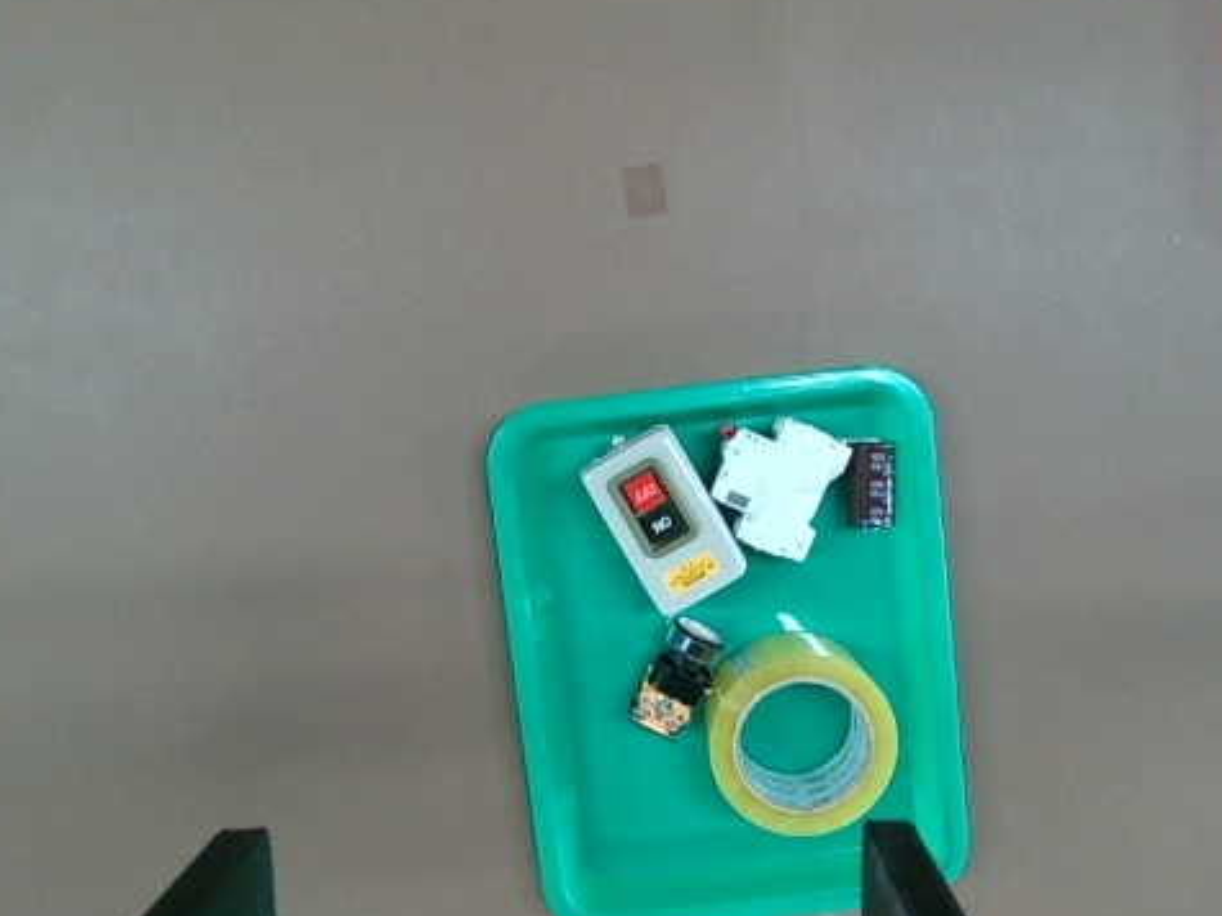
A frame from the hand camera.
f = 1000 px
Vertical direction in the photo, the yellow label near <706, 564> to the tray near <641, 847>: down.
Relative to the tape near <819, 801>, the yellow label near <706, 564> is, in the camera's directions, 6.9 centimeters left, 14.4 centimeters up and 2.3 centimeters back.
